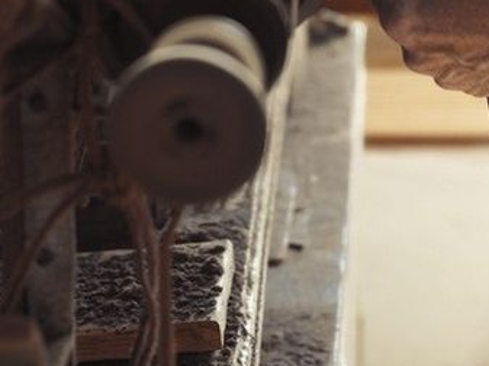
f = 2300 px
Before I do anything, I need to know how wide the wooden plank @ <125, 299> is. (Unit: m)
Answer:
~0.10 m
